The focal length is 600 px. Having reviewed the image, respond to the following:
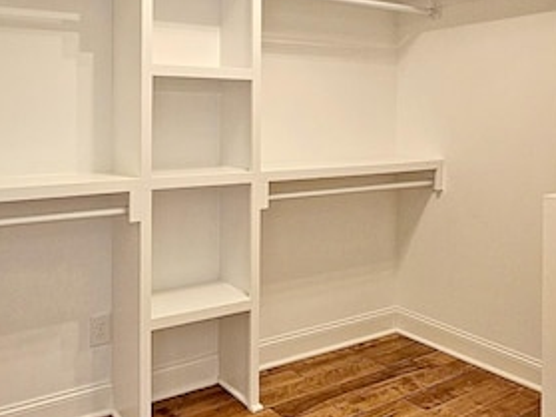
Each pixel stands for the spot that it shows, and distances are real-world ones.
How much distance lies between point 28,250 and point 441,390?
6.57 ft

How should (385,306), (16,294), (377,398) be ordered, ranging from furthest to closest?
(385,306), (377,398), (16,294)

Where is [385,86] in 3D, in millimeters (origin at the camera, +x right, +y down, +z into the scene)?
(600, -702, 3508)

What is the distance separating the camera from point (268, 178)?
2639 mm

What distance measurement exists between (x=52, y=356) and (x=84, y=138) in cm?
92

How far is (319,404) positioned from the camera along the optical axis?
110 inches

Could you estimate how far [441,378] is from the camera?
3.11 meters

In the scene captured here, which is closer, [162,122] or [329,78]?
[162,122]

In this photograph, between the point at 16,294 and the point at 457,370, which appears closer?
the point at 16,294

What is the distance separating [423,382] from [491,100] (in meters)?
1.43

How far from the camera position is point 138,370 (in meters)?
2.35

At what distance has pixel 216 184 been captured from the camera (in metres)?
2.50

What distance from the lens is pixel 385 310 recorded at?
3.66 meters

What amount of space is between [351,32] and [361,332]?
169 cm

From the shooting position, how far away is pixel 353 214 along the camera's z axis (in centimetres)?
344

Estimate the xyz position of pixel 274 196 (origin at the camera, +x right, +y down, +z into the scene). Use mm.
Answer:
(-29, -58, 2748)

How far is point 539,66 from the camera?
9.59 feet

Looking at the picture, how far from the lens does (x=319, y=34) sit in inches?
125

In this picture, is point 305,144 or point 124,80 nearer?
point 124,80

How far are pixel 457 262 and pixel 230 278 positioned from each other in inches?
51.1

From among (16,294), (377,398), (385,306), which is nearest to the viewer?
(16,294)

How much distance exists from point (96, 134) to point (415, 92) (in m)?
1.86

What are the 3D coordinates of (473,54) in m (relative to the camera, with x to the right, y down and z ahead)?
(0.98, -0.79, 3.18)
